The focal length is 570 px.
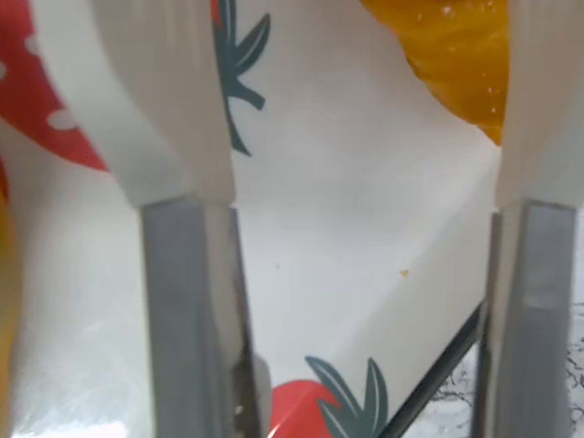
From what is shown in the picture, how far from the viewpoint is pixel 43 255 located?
0.133 m

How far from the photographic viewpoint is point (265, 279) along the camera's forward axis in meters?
0.149

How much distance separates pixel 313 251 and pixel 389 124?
1.46 inches

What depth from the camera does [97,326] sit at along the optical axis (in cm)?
14.1

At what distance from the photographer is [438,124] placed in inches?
5.83

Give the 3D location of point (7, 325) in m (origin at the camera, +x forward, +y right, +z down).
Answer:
(0.117, -0.052, 0.018)

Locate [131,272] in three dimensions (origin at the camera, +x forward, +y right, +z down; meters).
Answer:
(0.139, -0.036, 0.011)

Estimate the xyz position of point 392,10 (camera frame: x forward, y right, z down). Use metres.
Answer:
(0.105, 0.020, -0.038)

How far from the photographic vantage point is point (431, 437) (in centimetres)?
18.5

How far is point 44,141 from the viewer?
125mm

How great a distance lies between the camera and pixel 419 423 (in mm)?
182

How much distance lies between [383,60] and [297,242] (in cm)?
4.9

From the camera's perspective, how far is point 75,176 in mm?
129

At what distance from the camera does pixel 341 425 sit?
163mm

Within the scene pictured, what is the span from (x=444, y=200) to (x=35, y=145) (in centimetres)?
10.1
